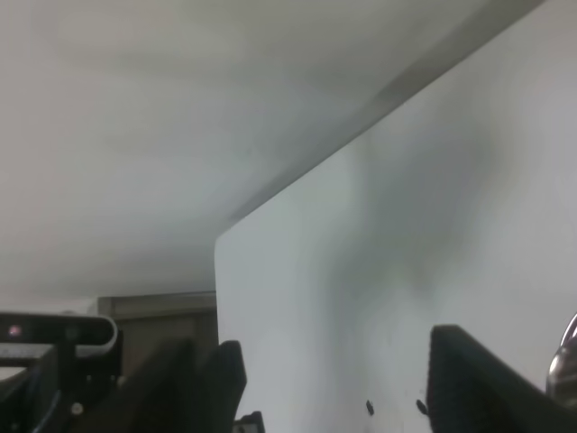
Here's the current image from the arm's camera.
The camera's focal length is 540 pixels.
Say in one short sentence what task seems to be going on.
No clear task can be made out, as the gripper doesn't appear to be holding anything.

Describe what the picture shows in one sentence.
A tilted, slightly blurry view of a plain white surface beside a pale grey area, with dark gripper parts along the bottom and a shiny object partly in view at the right edge.

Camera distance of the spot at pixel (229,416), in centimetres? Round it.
11 cm

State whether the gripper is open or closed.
It looks open.

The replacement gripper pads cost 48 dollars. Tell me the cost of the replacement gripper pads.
48 dollars

